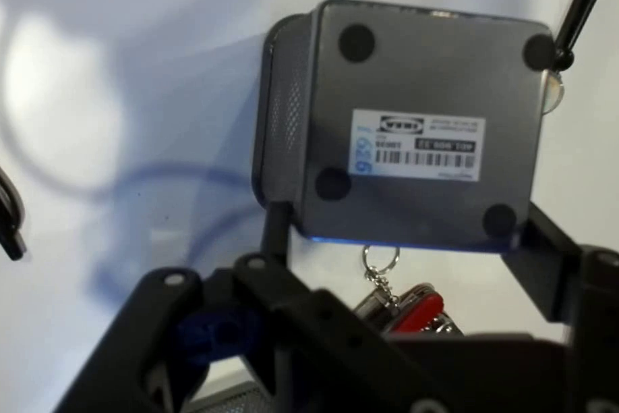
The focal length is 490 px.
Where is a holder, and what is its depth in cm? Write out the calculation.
Pixel: (424, 78)
Opposite edges: (386, 246), (413, 7)
Size in pixels = sqrt((413 - 386)^2 + (246 - 7)^2) = 241 px
Real size: about 6.7 cm
Depth = focal length * real size / size in pixels = 490 * 6.7 / 241 = 13.6 cm
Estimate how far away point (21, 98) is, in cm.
20.4
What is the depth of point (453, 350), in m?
0.09
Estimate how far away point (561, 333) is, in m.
0.38
